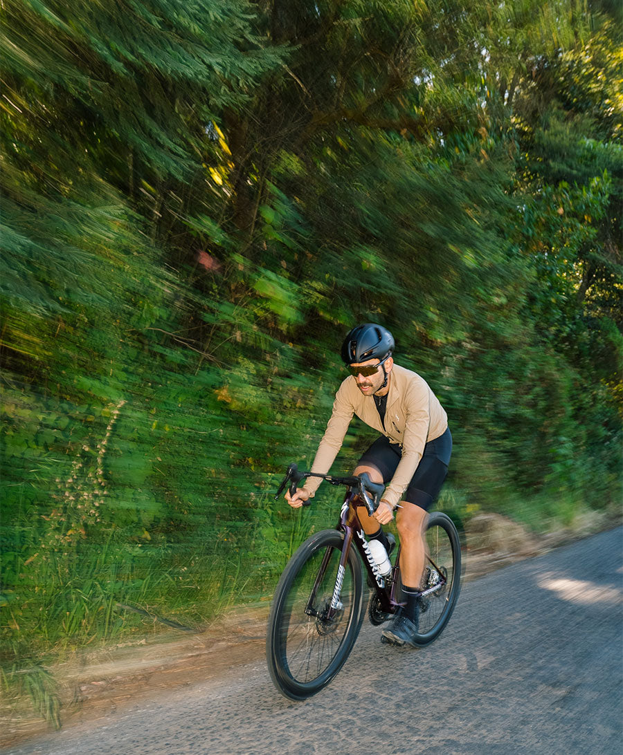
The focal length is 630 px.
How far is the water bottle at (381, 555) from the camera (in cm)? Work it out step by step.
Opposite edges: (373, 539), (388, 575)
Actual size ≈ 26.1 cm
Size in the image = √((388 - 373)² + (575 - 539)²) = 39 px
Depth = focal length × actual size / size in the image = 630 × 26.1 / 39 = 421.6 cm
